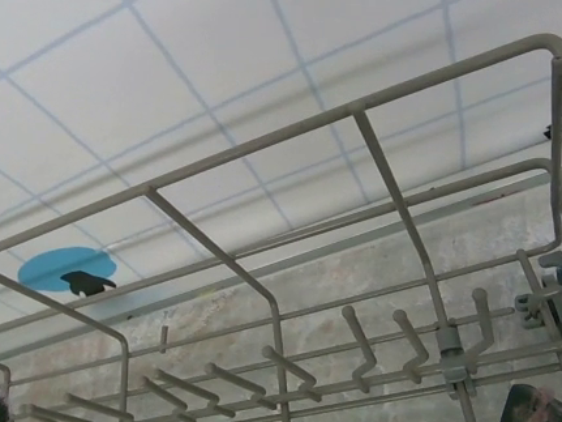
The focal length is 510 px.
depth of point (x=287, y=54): 270 mm.
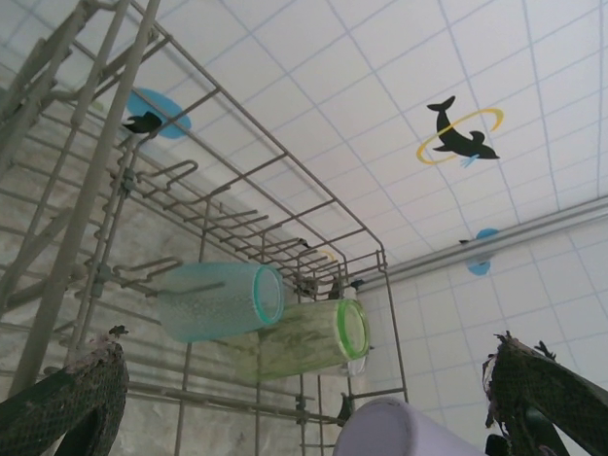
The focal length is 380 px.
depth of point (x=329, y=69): 449 mm.
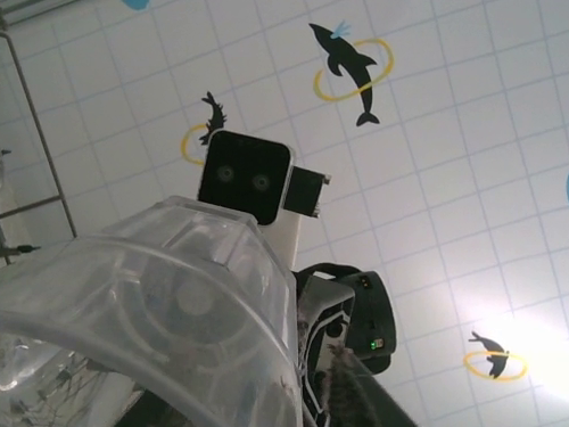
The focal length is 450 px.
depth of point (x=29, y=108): 707 mm.
